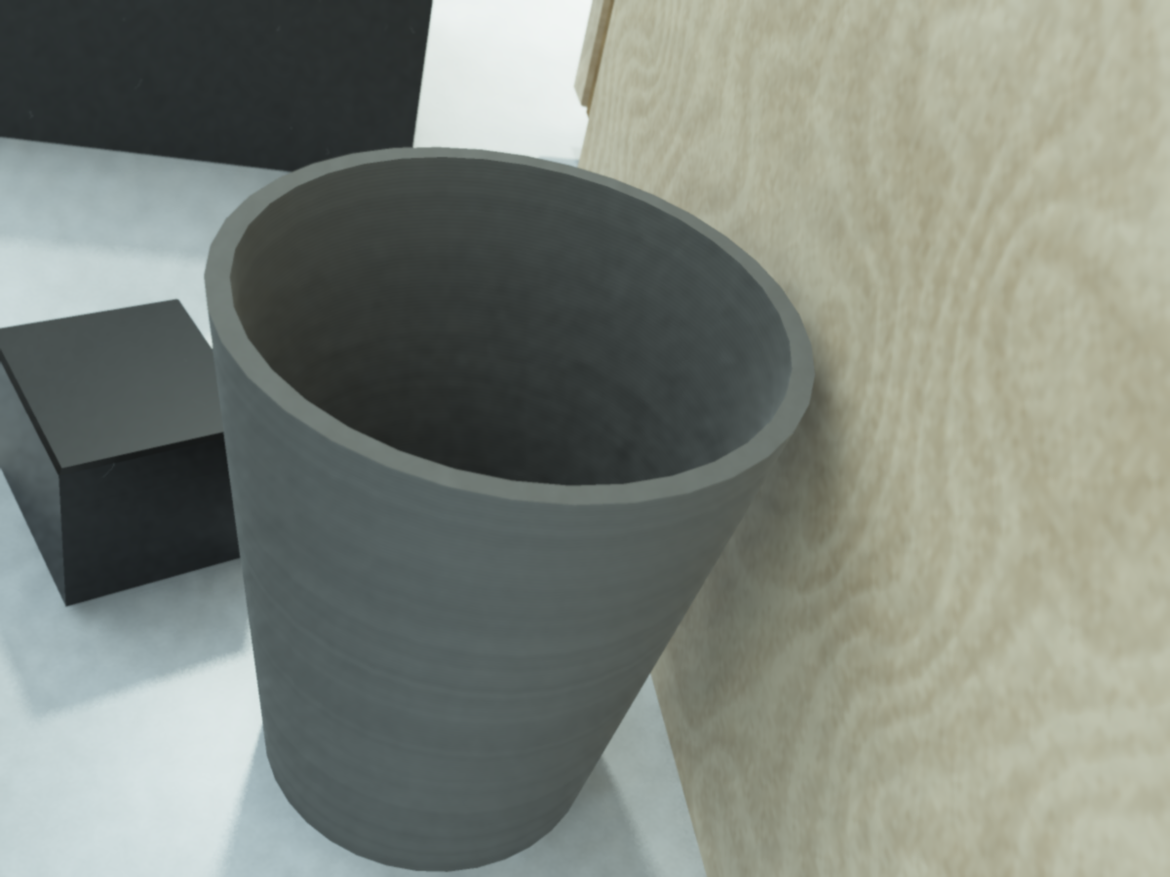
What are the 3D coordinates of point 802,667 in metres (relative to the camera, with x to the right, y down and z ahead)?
(0.029, 0.031, 0.179)

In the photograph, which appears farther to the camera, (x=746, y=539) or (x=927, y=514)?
(x=746, y=539)

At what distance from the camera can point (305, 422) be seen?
141mm

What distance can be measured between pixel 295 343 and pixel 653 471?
0.057 metres

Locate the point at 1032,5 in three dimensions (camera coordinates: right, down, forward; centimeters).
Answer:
(4.5, -4.4, 13.4)

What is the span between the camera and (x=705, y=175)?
0.224m

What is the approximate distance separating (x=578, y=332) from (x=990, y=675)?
0.092 m

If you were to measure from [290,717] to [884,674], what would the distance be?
3.26 inches

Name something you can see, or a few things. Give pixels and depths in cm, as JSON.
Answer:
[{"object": "cup", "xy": [444, 581], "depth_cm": 14.9}]

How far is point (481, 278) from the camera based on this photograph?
204 mm

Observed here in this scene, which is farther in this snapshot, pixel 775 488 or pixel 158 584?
pixel 158 584

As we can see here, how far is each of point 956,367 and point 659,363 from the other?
0.063 meters

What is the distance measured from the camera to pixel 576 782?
7.86 inches

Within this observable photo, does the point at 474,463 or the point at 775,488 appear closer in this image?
the point at 775,488

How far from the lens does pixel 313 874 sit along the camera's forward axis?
197mm

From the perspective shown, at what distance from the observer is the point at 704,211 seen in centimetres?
22.4

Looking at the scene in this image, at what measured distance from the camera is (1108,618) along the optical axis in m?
0.119

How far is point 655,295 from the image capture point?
19.8cm
